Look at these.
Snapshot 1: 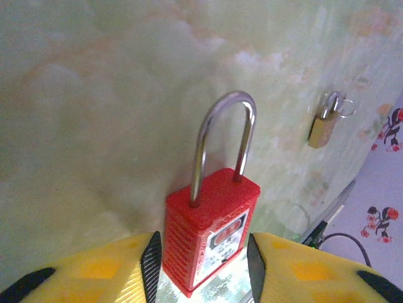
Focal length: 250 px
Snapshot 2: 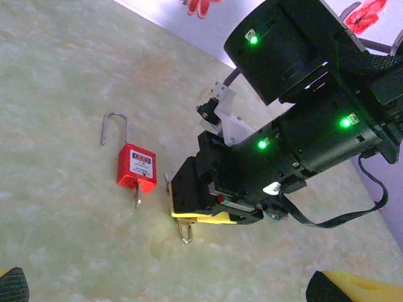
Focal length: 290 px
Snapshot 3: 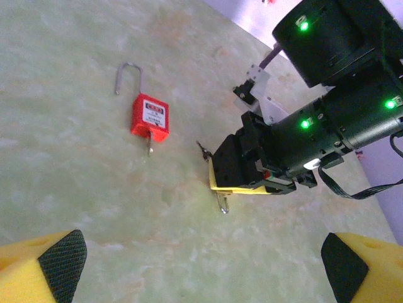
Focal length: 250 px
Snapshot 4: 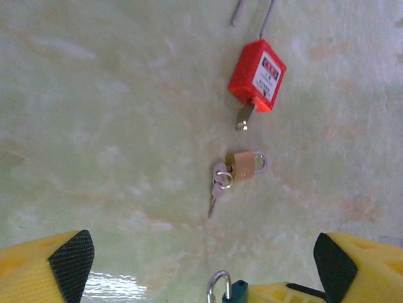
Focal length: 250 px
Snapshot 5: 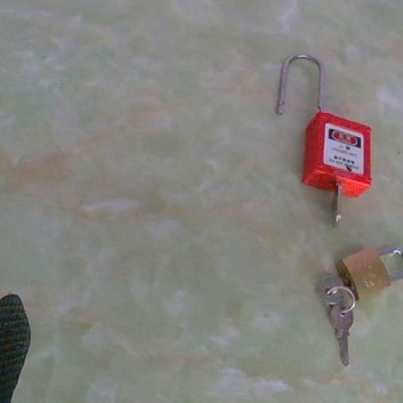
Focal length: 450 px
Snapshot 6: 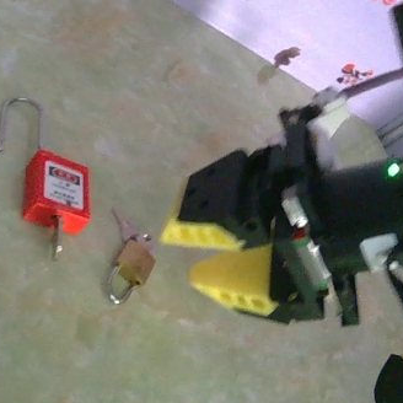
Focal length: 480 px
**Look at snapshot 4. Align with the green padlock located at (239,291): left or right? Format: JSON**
{"estimate": "right"}

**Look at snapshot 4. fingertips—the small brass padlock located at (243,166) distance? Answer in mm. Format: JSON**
{"estimate_mm": 119}

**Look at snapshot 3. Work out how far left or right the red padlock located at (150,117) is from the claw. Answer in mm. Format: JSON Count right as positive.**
{"right_mm": -61}

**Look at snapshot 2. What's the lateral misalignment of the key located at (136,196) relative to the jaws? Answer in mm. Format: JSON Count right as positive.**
{"right_mm": -34}

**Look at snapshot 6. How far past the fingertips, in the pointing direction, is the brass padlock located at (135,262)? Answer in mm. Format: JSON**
{"estimate_mm": 205}

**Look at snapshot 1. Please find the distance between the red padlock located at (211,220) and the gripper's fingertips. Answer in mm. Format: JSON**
{"estimate_mm": 8}

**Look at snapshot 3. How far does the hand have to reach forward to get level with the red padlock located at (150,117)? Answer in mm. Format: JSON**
{"estimate_mm": 185}

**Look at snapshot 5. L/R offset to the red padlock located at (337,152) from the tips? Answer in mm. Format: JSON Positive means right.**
{"right_mm": 57}

